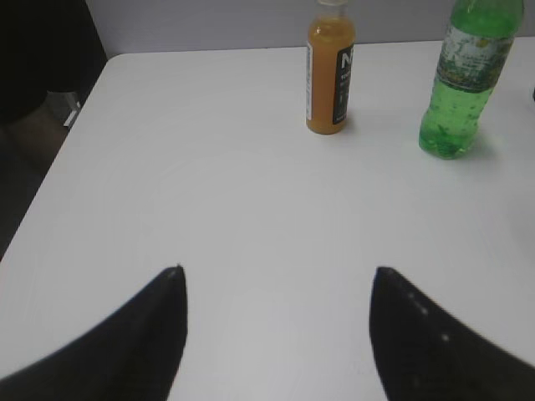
Input: How far off is the sprite bottle @ (483, 27) from whoever took this picture? A rough figure will do.
Output: About 0.34 m
Input: Which way must you shift to be aligned with the sprite bottle @ (483, 27): left or right?
Output: Right
Input: Please report the up or down distance, in the wrist camera image, between the gripper's pointing line and the sprite bottle @ (483, 27). A rough figure will do.
Output: Up: 0.08 m
